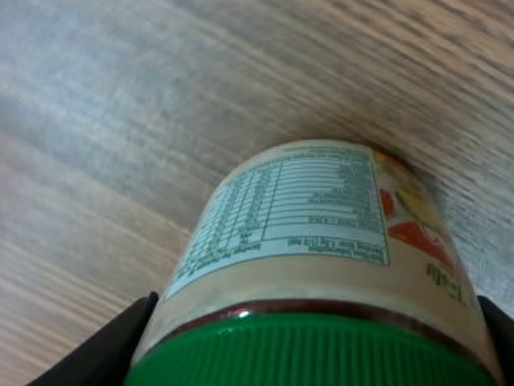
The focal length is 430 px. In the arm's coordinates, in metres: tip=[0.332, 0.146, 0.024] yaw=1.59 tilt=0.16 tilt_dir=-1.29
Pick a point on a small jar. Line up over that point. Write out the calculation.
Small jar: at (318, 309)
Spot straight below the gripper: (331, 221)
Offset right in the image ≈ 0.005 m (as if seen from straight overhead; perspective puts the point's pixel left of the landing spot)
Offset up in the image ≈ 0.028 m (as if seen from straight overhead; perspective puts the point's pixel below the landing spot)
Image right, in the arm's axes = (cos(yaw), sin(yaw)) = (cos(1.59), sin(1.59)) = (-0.019, 1.000)
Image up, in the arm's axes = (-sin(yaw), cos(yaw)) = (-1.000, -0.019)
Move = offset right × image right + offset up × image up = 0.005 × (-0.019, 1.000) + 0.028 × (-1.000, -0.019) = (-0.028, 0.004) m
Goal = tip + move = (0.332, 0.146) + (-0.028, 0.004) = (0.304, 0.150) m
Length of the move = √((-0.028)² + 0.004²) = 0.028 m
Lined up already (within 0.02 m)? 0.028 ≥ 0.02, so no
